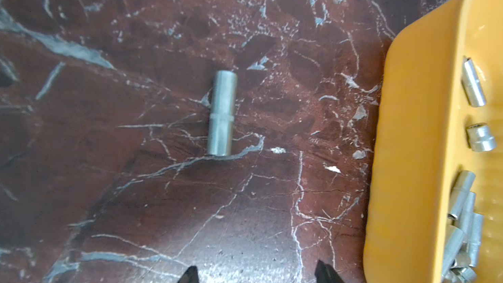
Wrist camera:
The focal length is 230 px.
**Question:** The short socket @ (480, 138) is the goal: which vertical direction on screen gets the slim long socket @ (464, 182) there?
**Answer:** Up.

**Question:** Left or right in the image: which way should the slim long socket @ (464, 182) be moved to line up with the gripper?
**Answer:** Left.

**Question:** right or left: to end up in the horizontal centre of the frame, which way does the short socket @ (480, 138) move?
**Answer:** Left.

